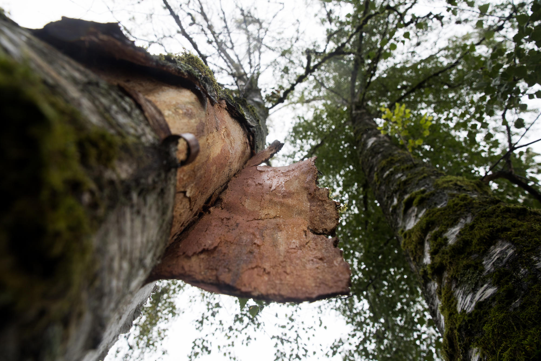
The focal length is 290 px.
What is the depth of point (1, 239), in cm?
49.2
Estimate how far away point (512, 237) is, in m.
1.079
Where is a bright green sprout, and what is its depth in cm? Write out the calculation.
Location: (402, 124)
Opposite edges: (379, 109), (426, 136)
Size in the image = √((426 - 379)² + (136 - 109)²) = 54 px
Real size ≈ 40.0 cm
Depth = focal length × real size / size in the image = 290 × 40.0 / 54 = 214.8 cm
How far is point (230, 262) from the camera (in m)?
0.910
